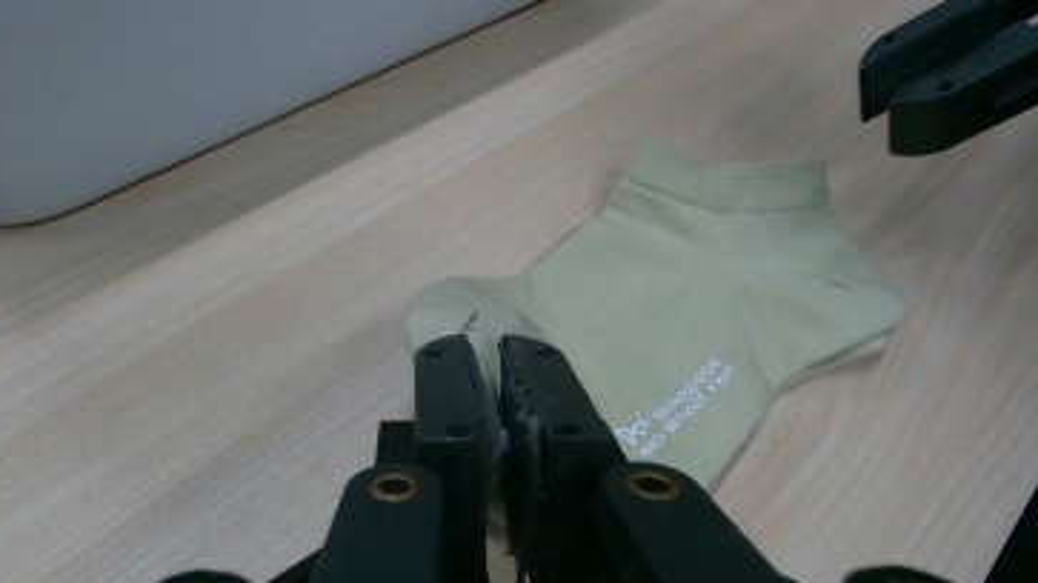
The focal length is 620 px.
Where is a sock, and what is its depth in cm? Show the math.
Position in the image: (710, 295)
Endpoints: (594, 220), (739, 446)
Apparent size = sqrt((739 - 594)^2 + (446 - 220)^2) = 269 px
Physical size ≈ 8.7 cm
Distance from the camera = focal length * physical size / apparent size = 620 * 8.7 / 269 = 20.1 cm
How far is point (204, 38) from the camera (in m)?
0.174
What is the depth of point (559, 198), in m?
0.217
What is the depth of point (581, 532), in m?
0.079
